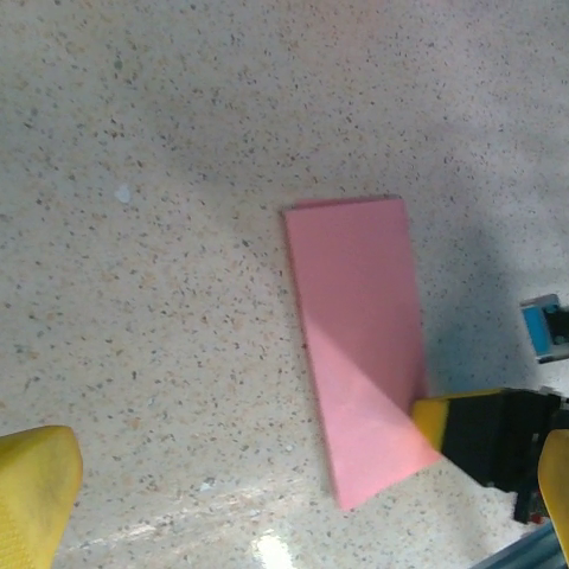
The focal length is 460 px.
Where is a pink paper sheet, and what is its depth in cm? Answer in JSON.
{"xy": [350, 245], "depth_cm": 31.8}
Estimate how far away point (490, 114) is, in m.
0.412
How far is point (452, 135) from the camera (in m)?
0.382
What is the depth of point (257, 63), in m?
0.292
